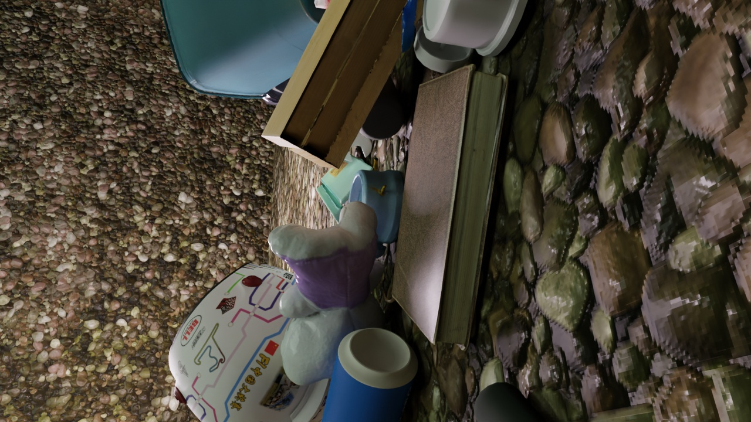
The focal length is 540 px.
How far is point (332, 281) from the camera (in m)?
0.541
